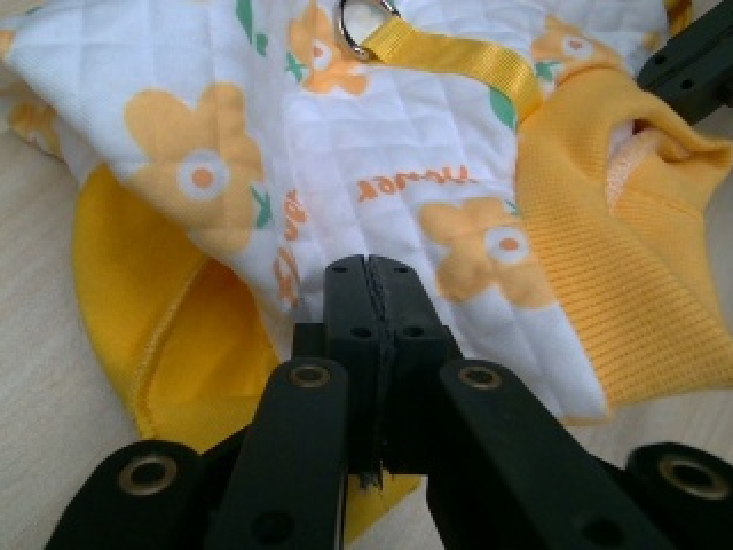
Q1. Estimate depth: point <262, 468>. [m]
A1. Roughly 0.055m

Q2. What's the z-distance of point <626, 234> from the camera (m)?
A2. Roughly 0.108m

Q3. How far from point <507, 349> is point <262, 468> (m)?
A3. Roughly 0.058m

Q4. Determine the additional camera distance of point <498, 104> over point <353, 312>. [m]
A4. Roughly 0.048m

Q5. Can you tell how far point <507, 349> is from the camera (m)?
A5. Roughly 0.098m

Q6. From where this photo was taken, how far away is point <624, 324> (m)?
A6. Roughly 0.101m

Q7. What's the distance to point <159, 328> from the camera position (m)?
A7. Roughly 0.090m

